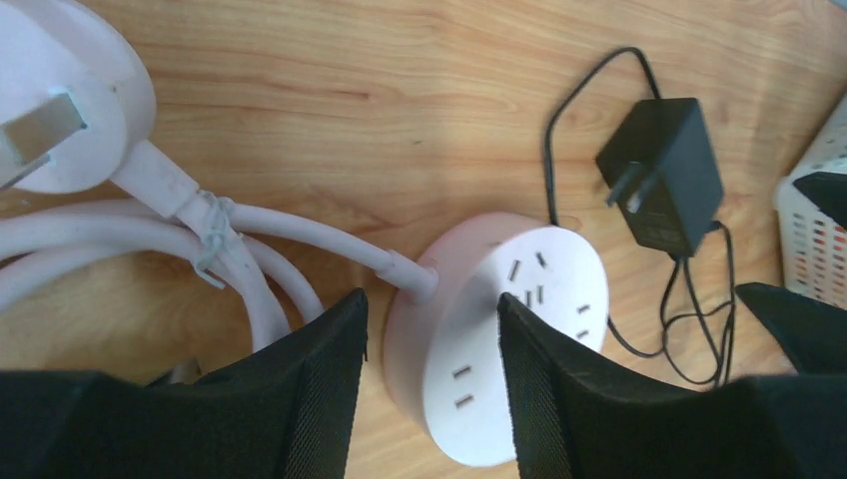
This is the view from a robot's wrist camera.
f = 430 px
**Question:** Compared to the black plug adapter, is the socket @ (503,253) more to the left or to the right in this photo? Return JSON.
**Answer:** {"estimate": "left"}

**Question:** With the socket as the fixed target, is the black plug adapter moved down or up in the image? Return JSON.
**Answer:** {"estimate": "down"}

